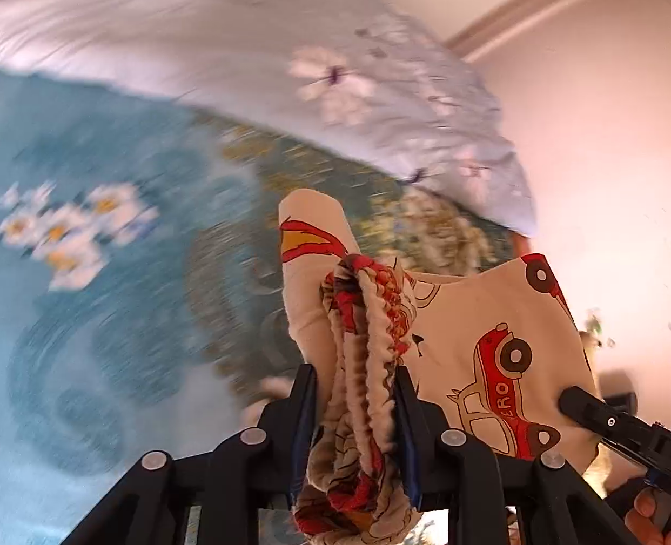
In this picture, how far from the camera is the pale flowered duvet @ (235, 42)? Report lengths in cm.
46.0 centimetres from the camera.
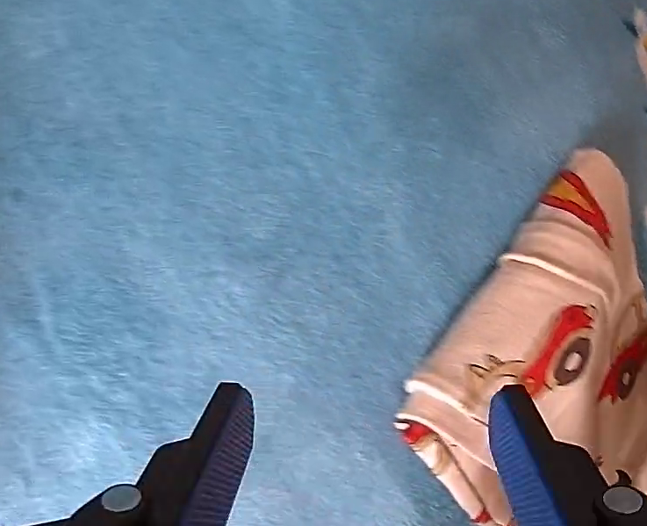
In this picture, how far from the camera is the spot at pixel (452, 439)? Report lengths in cm.
18.4 centimetres from the camera.
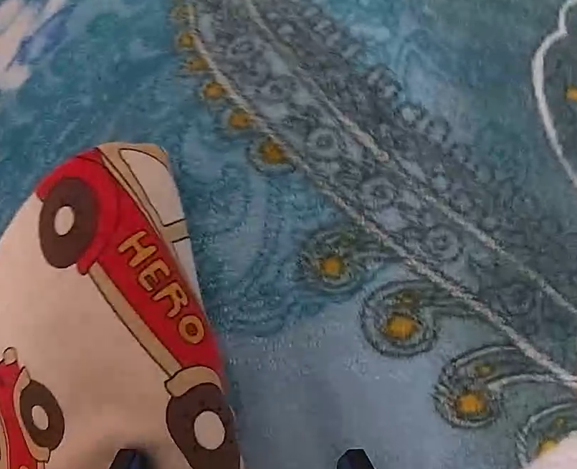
In this picture, how far from the camera is the spot at pixel (555, 342)? Report lengths in cm.
9.8 centimetres from the camera.
